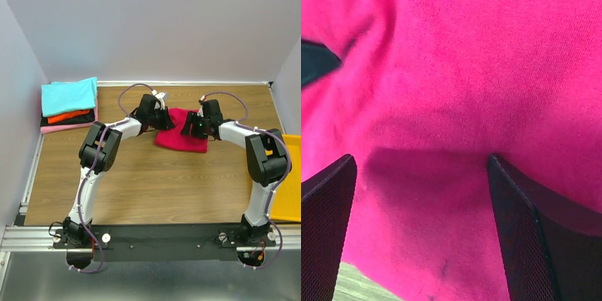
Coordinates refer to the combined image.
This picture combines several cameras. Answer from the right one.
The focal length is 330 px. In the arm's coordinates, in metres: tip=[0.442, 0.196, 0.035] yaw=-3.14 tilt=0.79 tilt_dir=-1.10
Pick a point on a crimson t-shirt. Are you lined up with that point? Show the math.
Crimson t-shirt: pixel (514, 41)
Going straight down, the gripper lands at: (420, 160)
Gap right in the image ~ 0.041 m
Gap up in the image ~ 0.052 m
Image right, in the arm's axes = (cos(yaw), sin(yaw)) = (cos(-3.14), sin(-3.14)) = (-1.000, -0.002)
Image up, in the arm's axes = (-sin(yaw), cos(yaw)) = (0.002, -1.000)
Move = gap right * image right + gap up * image up = 0.041 * (-1.000, -0.002) + 0.052 * (0.002, -1.000) = (-0.041, -0.052) m
Target = tip + move = (0.442, 0.196) + (-0.041, -0.052) = (0.401, 0.144) m
Length of the move = sqrt((-0.041)**2 + (-0.052)**2) = 0.066 m
Lined up (within 0.02 m)? 0.066 >= 0.02, so no
